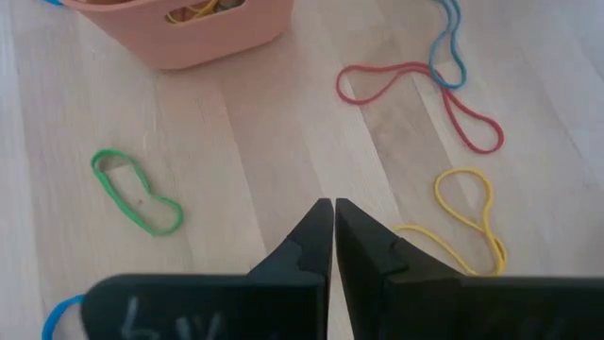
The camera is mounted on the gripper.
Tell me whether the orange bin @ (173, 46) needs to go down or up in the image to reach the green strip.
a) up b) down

b

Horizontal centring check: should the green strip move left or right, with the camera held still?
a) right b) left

a

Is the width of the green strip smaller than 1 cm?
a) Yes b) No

b

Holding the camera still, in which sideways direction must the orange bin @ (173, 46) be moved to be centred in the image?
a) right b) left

a

